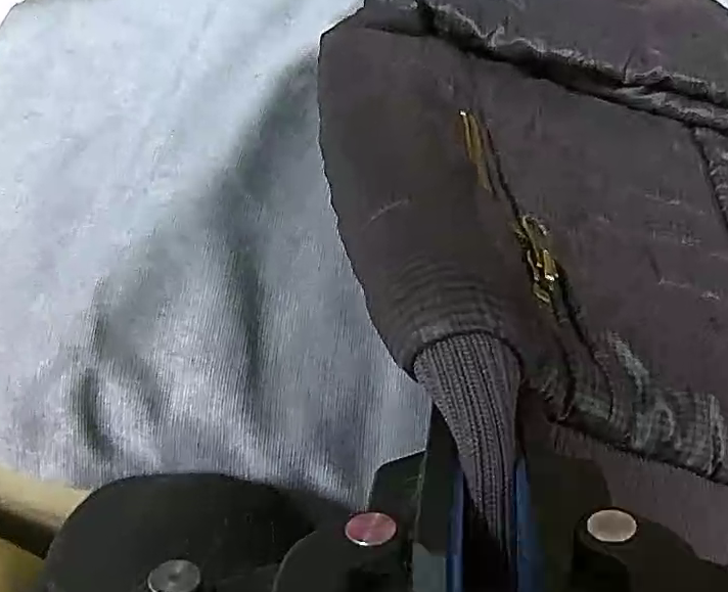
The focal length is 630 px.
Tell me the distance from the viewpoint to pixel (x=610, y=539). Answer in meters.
about 0.072 m
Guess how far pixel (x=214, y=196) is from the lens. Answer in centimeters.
about 28.8 cm
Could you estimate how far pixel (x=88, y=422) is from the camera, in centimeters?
about 22.6 cm
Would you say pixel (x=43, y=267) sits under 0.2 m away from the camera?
no
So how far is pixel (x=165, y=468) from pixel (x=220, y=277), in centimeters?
about 8.7 cm
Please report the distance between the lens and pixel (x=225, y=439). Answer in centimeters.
about 23.2 cm
